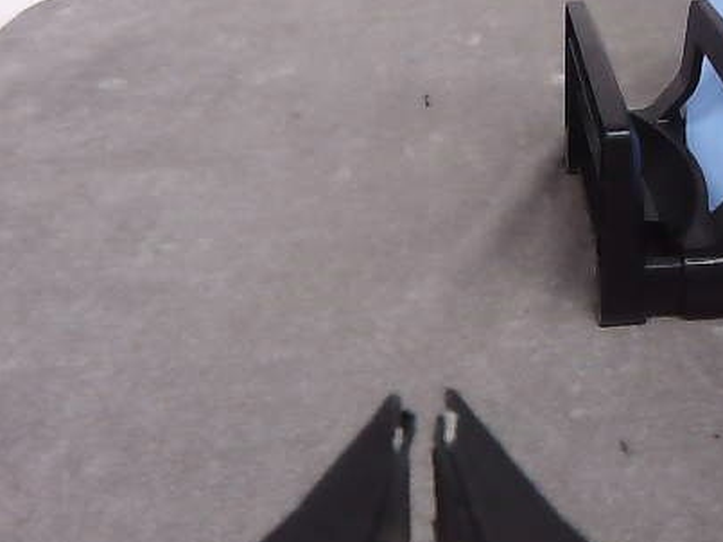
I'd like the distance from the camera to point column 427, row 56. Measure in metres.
Maybe 0.506 m.
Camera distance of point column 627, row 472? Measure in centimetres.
24.2 cm or so.
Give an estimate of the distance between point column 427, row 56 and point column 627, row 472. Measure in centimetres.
Around 33.0 cm, point to point.
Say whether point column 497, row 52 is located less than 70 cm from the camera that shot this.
yes
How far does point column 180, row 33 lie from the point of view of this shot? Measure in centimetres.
It's roughly 60.9 cm from the lens.
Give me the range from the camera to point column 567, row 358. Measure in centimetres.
It's roughly 28.3 cm from the lens.
